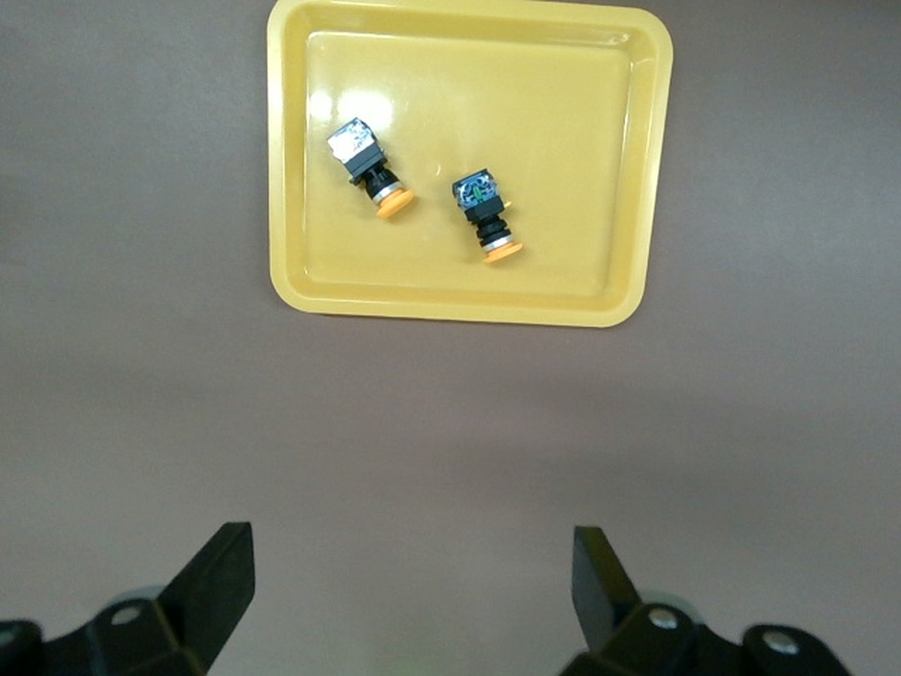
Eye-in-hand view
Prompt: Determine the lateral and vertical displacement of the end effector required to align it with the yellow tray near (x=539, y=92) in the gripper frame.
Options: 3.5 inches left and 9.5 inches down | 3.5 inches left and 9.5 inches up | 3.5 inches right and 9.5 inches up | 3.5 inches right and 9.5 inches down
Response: 3.5 inches right and 9.5 inches up

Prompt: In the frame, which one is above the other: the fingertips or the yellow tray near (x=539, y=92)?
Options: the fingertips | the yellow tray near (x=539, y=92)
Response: the yellow tray near (x=539, y=92)

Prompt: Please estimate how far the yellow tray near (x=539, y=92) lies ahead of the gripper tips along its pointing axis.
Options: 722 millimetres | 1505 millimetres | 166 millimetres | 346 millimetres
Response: 346 millimetres

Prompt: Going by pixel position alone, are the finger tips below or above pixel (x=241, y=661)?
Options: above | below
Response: above

